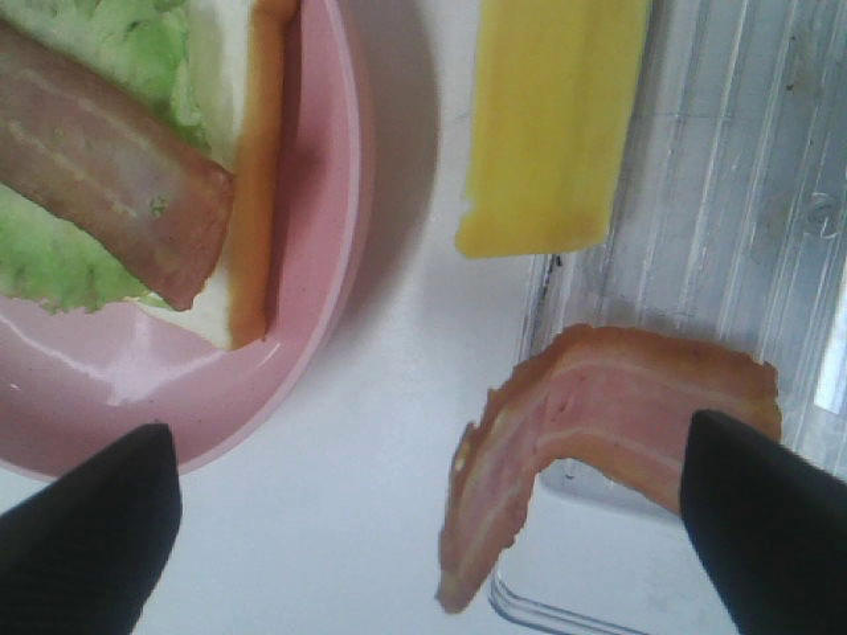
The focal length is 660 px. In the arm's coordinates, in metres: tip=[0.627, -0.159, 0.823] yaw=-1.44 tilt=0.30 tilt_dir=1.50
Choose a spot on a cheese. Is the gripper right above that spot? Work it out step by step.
Cheese: at (557, 60)
Going straight down, the gripper lands at: (501, 317)
Offset right in the image ≈ 0.016 m
Offset up in the image ≈ 0.070 m
Image right, in the arm's axes = (cos(yaw), sin(yaw)) = (cos(-1.44), sin(-1.44)) = (0.130, -0.991)
Image up, in the arm's axes = (-sin(yaw), cos(yaw)) = (0.991, 0.130)
Move = offset right × image right + offset up × image up = 0.016 × (0.130, -0.991) + 0.070 × (0.991, 0.130) = (0.071, -0.007) m
New position = tip + move = (0.627, -0.159) + (0.071, -0.007) = (0.698, -0.166) m
Length of the move = √(0.071² + (-0.007)²) = 0.071 m
Lined up (within 0.02 m)? 0.071 ≥ 0.02, so no
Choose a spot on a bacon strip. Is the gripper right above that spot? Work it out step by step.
Bacon strip: at (610, 397)
Going straight down, the gripper lands at: (501, 317)
Offset right in the image ≈ 0.033 m
Offset up in the image ≈ -0.011 m
Image right, in the arm's axes = (cos(yaw), sin(yaw)) = (cos(-1.44), sin(-1.44)) = (0.130, -0.991)
Image up, in the arm's axes = (-sin(yaw), cos(yaw)) = (0.991, 0.130)
Move = offset right × image right + offset up × image up = 0.033 × (0.130, -0.991) + (-0.011) × (0.991, 0.130) = (-0.007, -0.034) m
New position = tip + move = (0.627, -0.159) + (-0.007, -0.034) = (0.620, -0.193) m
Length of the move = √((-0.007)² + (-0.034)²) = 0.035 m
Lined up (within 0.02 m)? 0.035 ≥ 0.02, so no
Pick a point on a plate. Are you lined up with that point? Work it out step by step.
Plate: at (84, 377)
Going straight down, the gripper lands at: (501, 317)
Offset right in the image ≈ -0.144 m
Offset up in the image ≈ -0.034 m
Image right, in the arm's axes = (cos(yaw), sin(yaw)) = (cos(-1.44), sin(-1.44)) = (0.130, -0.991)
Image up, in the arm's axes = (-sin(yaw), cos(yaw)) = (0.991, 0.130)
Move = offset right × image right + offset up × image up = -0.144 × (0.130, -0.991) + (-0.034) × (0.991, 0.130) = (-0.052, 0.138) m
New position = tip + move = (0.627, -0.159) + (-0.052, 0.138) = (0.575, -0.021) m
Length of the move = √((-0.052)² + 0.138²) = 0.147 m
Lined up (within 0.02 m)? 0.147 ≥ 0.02, so no
